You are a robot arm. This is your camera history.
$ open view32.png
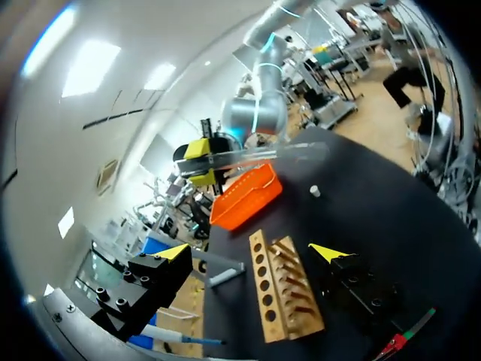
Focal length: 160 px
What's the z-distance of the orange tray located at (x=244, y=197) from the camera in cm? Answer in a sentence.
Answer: The camera is separated from the orange tray located at (x=244, y=197) by 51 cm.
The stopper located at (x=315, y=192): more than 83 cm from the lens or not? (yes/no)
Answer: no
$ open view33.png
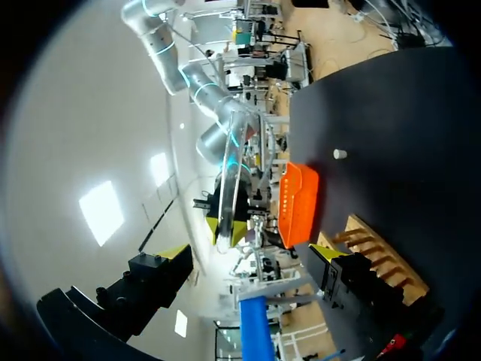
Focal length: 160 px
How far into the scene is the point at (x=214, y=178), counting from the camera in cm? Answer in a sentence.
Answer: Looking through the camera, the point at (x=214, y=178) is about 548 cm away.
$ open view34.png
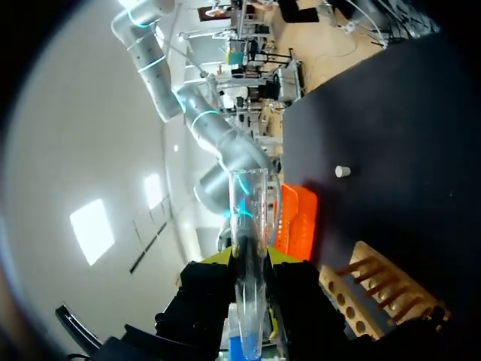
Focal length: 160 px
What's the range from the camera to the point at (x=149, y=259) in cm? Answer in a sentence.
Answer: In camera coordinates, the point at (x=149, y=259) has a depth of 231 cm.
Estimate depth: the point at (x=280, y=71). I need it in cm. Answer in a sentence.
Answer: In camera coordinates, the point at (x=280, y=71) has a depth of 163 cm.
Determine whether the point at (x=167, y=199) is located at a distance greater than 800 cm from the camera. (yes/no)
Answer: no
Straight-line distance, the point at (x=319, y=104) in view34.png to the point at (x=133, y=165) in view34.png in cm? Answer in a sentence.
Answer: The vector from the point at (x=319, y=104) in view34.png to the point at (x=133, y=165) in view34.png has a length of 277 cm.
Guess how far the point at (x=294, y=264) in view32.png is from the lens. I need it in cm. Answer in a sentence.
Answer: The camera sees the point at (x=294, y=264) in view32.png at a depth of 30 cm.
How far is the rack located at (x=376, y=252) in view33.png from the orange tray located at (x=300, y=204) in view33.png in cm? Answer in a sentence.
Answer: The segment joining the rack located at (x=376, y=252) in view33.png and the orange tray located at (x=300, y=204) in view33.png has a length of 29 cm.
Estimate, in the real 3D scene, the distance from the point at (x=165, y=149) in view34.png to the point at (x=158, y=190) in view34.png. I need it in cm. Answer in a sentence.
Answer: The straight-line distance between the point at (x=165, y=149) in view34.png and the point at (x=158, y=190) in view34.png is 101 cm.
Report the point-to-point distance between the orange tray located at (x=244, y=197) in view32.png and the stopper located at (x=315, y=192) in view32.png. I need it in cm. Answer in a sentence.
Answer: The direct distance between the orange tray located at (x=244, y=197) in view32.png and the stopper located at (x=315, y=192) in view32.png works out to 22 cm.
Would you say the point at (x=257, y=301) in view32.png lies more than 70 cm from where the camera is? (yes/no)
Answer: no
